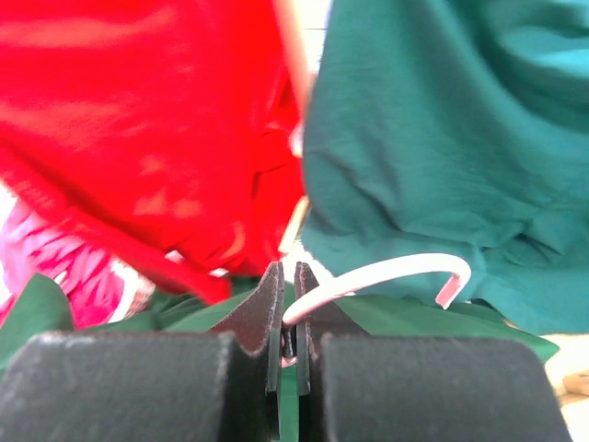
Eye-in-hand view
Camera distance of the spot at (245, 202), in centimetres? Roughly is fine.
It's roughly 42 centimetres from the lens.

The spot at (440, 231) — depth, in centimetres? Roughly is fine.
43 centimetres or so.

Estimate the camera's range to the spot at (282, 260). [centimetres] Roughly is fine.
The camera is 51 centimetres from the spot at (282, 260).

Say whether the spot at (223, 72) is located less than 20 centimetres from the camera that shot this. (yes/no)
no

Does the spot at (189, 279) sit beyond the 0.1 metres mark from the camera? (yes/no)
yes

